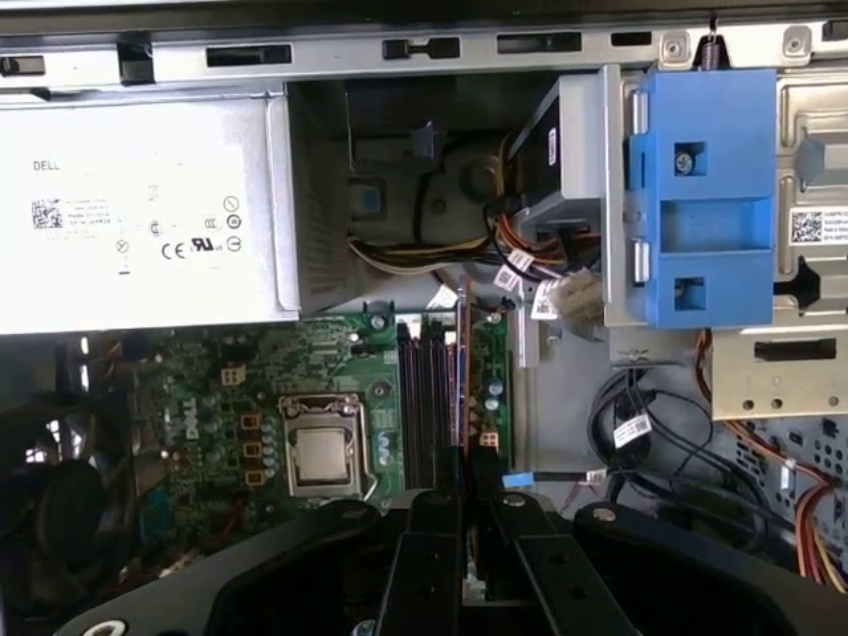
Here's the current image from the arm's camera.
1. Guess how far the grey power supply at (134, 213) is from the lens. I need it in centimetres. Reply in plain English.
In this image, the depth of the grey power supply at (134, 213) is roughly 18.0 centimetres.
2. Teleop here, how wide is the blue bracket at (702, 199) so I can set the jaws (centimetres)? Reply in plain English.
The blue bracket at (702, 199) is roughly 4.6 centimetres across.
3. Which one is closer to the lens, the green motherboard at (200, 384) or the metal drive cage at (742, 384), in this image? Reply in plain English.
Of the metal drive cage at (742, 384) and the green motherboard at (200, 384), the one nearer the lens is the metal drive cage.
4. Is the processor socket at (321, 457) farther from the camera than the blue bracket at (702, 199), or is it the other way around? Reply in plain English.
Comparing how far the processor socket at (321, 457) and the blue bracket at (702, 199) are from the camera, the farther is the processor socket.
